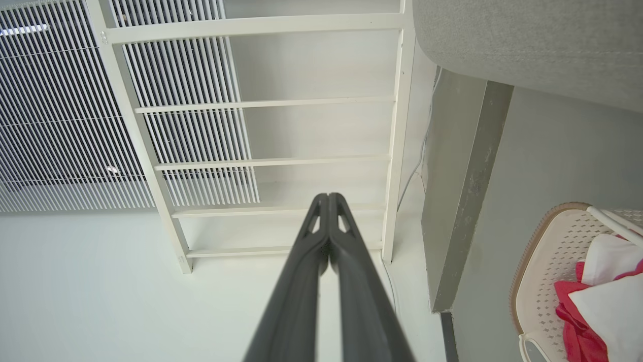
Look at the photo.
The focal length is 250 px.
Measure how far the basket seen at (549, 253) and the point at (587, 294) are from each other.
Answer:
78 mm
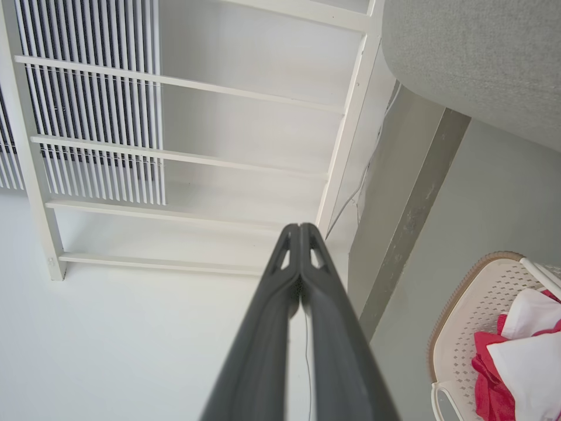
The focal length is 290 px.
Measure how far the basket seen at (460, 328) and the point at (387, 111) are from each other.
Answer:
661 mm
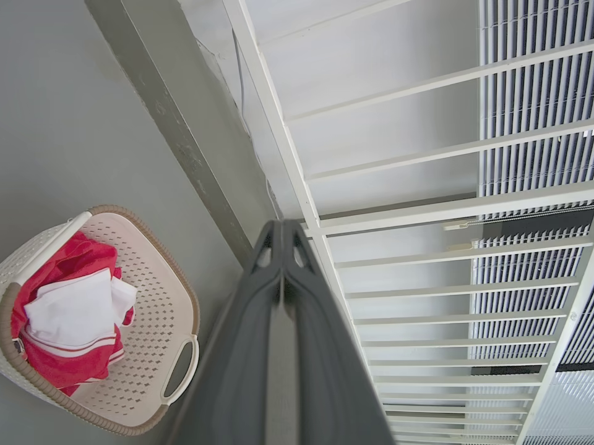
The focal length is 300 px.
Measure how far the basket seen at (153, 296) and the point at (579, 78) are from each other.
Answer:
1021 mm
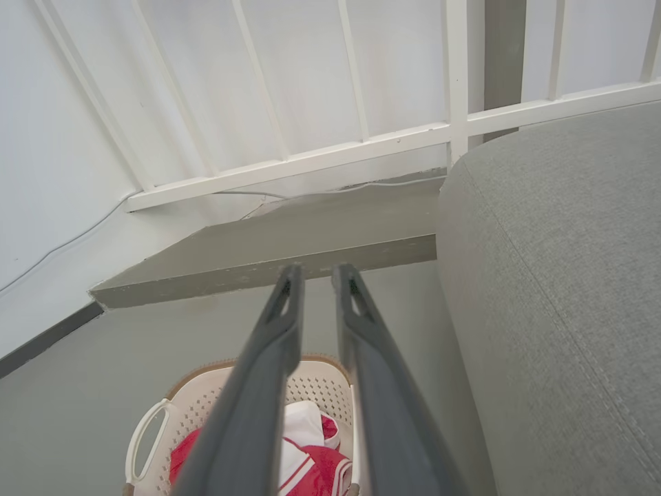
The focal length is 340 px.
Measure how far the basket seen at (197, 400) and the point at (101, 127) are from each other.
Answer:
694 mm
